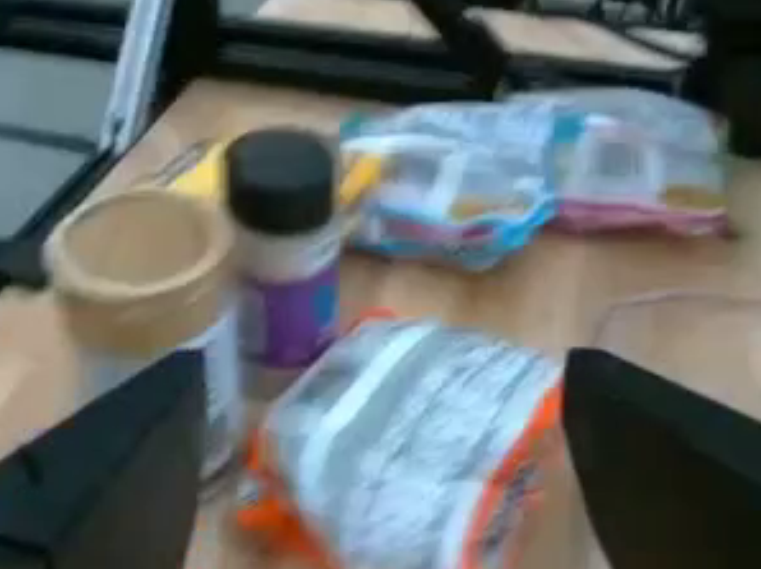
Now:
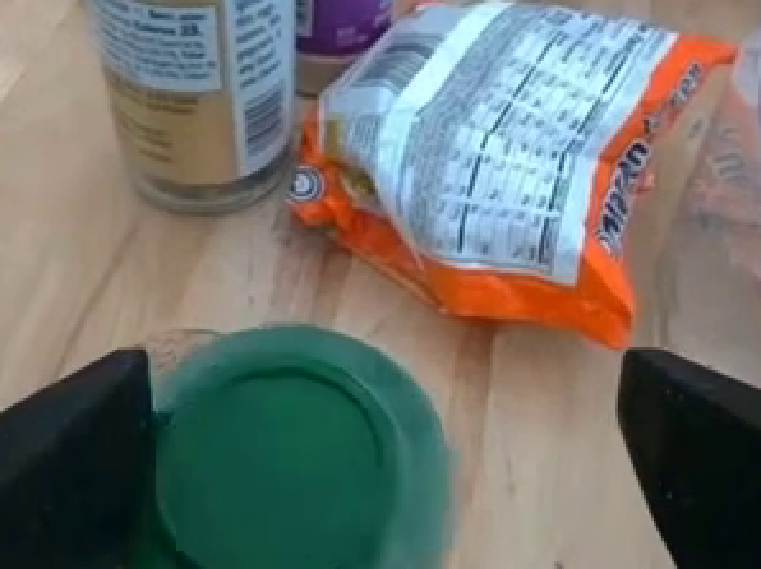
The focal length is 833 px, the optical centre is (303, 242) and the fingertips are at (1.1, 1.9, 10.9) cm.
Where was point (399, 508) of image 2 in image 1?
out of view
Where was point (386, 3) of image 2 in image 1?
[326, 328]
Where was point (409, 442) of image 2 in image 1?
out of view
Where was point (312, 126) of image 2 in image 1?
[257, 436]
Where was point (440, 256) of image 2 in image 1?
out of view
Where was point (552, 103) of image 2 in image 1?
[448, 430]
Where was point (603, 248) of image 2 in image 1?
[482, 567]
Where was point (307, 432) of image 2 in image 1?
out of view
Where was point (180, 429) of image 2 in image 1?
out of view
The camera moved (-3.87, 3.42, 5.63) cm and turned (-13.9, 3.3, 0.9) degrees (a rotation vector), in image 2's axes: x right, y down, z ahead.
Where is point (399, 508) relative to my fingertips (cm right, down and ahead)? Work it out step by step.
Match in image 1: out of view, so can't triangulate
Depth by eye ≈ 9.9 cm
Right of the camera = (x − centre x) × depth / focal length = (399 − 303) × 9.9 / 833 = 1.1 cm
Down from the camera = (y − centre y) × depth / focal length = (508 − 242) × 9.9 / 833 = 3.2 cm
Offset = (right, down, depth) − fingertips = (1.1, 3.2, 9.9) − (1.1, 1.9, 10.9) = (0.0, 1.3, -1.0) cm
Between the fingers? yes
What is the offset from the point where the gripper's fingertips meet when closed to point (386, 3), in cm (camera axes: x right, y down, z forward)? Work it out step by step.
Match in image 1: (326, 328)
Lens distortion: small
With the camera's turn undone = (326, 328) rotated by (13.9, -3.3, -0.9) degrees = (278, 125)
Parallax in y = 125 − 3 = 122 px
Pixels from centre = 125 − 242 = -117 px
Depth = (focal length × move down − pixels from centre × move ahead) / parallax = (833 × 3.42 − (-117) × 5.63) / 122 = (2848.86 − (-658.71)) / 122 = 3507.57 / 122 = 28.8 cm
Right of the camera = (x − centre x) × depth / focal length = (386 − 303) × 28.8 / 833 = 2.9 cm
Down from the camera = (y − centre y) × depth / focal length = (3 − 242) × 28.8 / 833 = -8.3 cm
Offset = (right, down, depth) − fingertips = (2.9, -8.3, 28.8) − (1.1, 1.9, 10.9) = (1.8, -10.2, 17.9) cm
Between the fingers? no
